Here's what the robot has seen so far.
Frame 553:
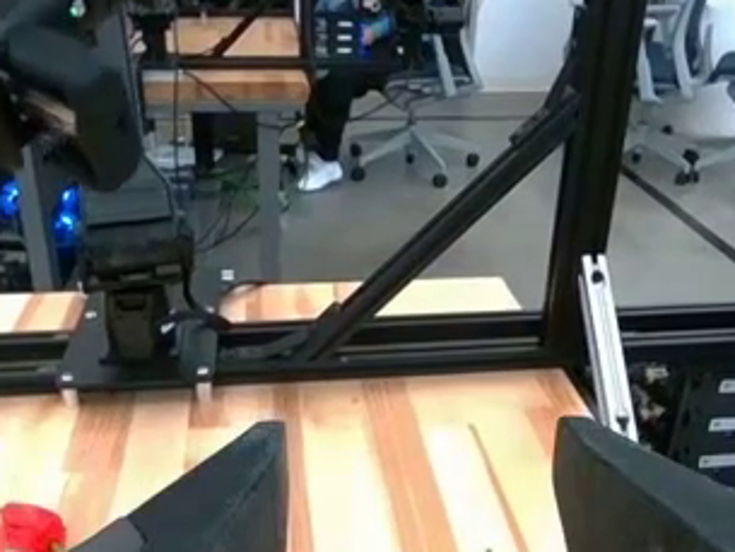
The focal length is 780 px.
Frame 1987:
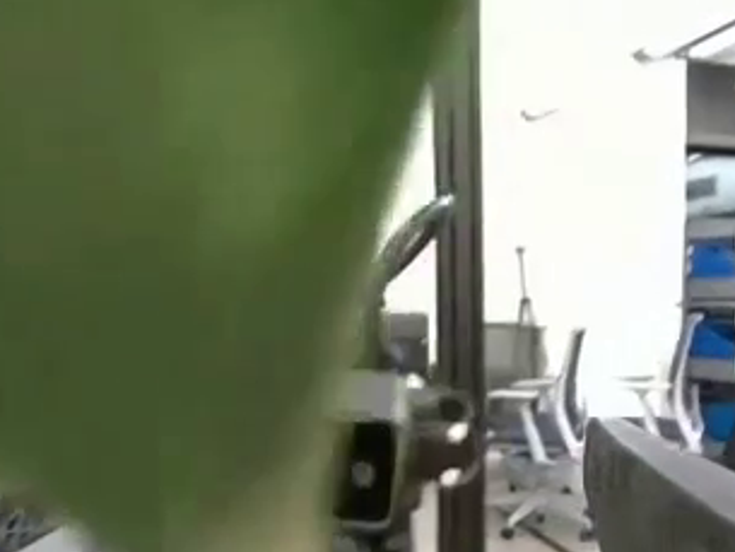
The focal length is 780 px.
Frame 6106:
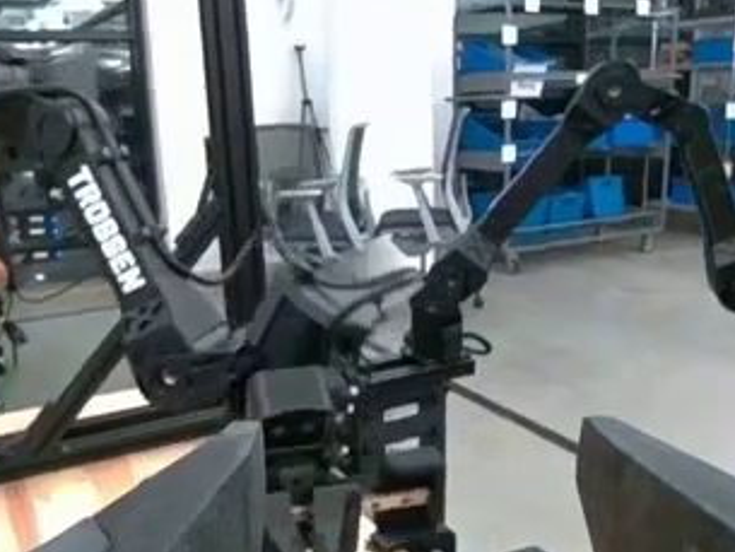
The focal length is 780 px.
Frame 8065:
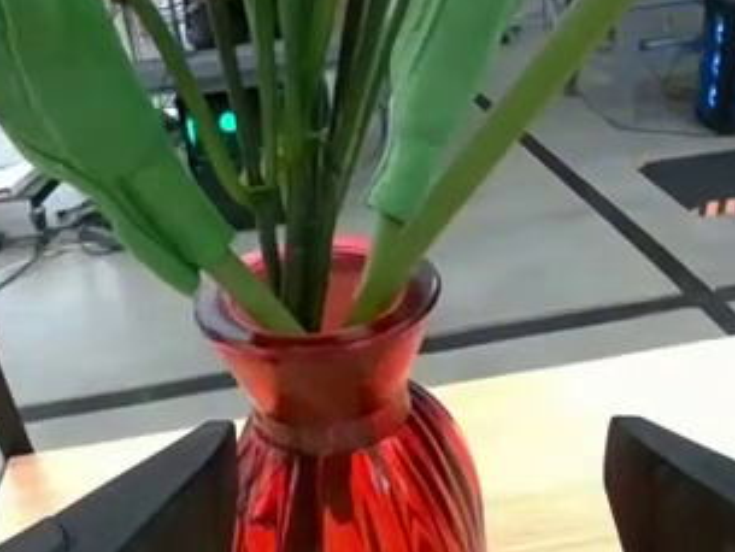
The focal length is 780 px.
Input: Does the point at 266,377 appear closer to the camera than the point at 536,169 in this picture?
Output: Yes
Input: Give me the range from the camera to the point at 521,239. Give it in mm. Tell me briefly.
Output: Depth: 2350mm.
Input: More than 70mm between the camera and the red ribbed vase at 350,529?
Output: Yes
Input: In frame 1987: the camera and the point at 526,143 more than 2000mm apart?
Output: Yes
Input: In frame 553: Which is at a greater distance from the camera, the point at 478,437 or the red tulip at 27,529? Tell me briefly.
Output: Probably the point at 478,437.
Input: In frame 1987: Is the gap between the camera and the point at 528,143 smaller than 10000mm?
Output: Yes
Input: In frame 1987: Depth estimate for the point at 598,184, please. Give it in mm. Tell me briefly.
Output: About 4214mm from the camera.
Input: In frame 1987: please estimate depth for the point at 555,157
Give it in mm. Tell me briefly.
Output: It's 4221mm away.
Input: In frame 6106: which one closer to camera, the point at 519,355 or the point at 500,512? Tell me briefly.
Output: The point at 500,512 sits closer.
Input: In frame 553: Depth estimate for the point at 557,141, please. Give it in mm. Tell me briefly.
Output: Close to 595mm.
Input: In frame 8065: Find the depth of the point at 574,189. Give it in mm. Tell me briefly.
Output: Estimated at 2650mm.
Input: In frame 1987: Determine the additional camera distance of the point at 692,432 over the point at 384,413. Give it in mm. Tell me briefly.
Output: 3657mm, approximately.
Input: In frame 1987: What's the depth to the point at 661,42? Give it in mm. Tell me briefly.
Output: I'd estimate 3852mm.
